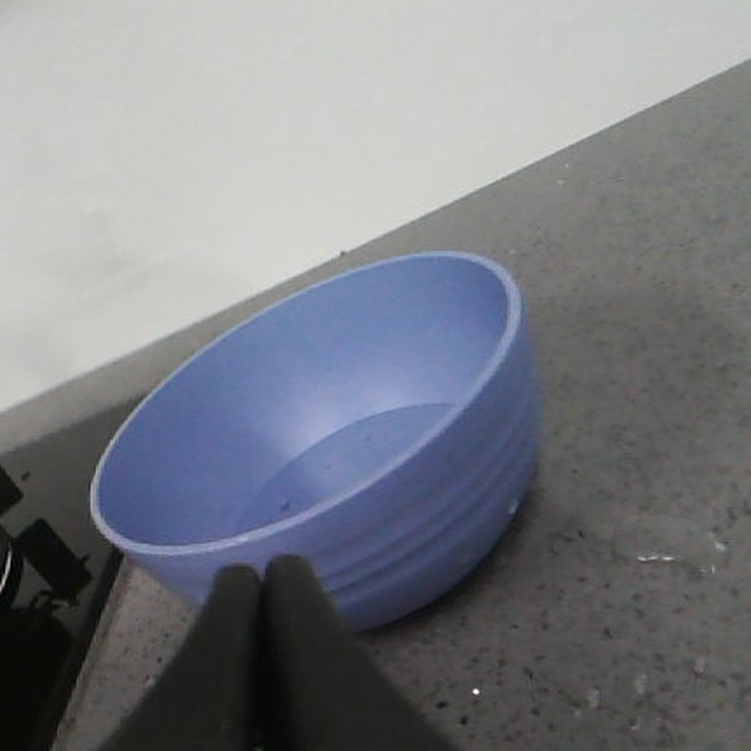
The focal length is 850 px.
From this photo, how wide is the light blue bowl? ~12.1 centimeters
